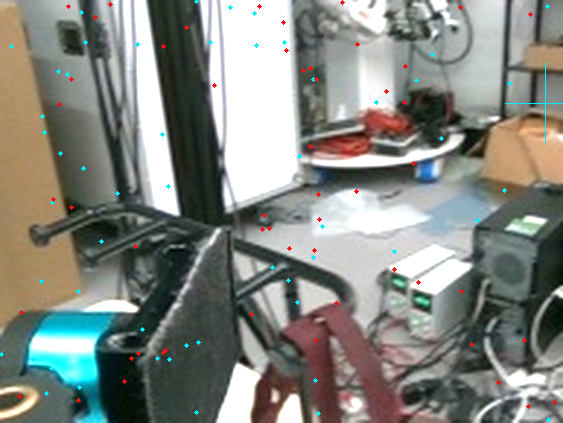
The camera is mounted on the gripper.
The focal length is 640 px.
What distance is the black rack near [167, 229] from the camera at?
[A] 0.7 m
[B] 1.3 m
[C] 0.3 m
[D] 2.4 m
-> [C] 0.3 m
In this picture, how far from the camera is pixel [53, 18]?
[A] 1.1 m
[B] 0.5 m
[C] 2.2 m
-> [C] 2.2 m
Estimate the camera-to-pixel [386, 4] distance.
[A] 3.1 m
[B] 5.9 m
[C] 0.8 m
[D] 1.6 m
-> [A] 3.1 m
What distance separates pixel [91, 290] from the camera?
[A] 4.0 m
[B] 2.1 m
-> [B] 2.1 m
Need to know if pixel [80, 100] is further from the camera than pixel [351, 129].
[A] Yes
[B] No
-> [B] No
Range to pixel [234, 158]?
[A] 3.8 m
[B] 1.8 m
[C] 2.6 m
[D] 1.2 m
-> [C] 2.6 m
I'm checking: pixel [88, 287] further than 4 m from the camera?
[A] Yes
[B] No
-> [B] No
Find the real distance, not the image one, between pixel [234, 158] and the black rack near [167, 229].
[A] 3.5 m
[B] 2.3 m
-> [B] 2.3 m
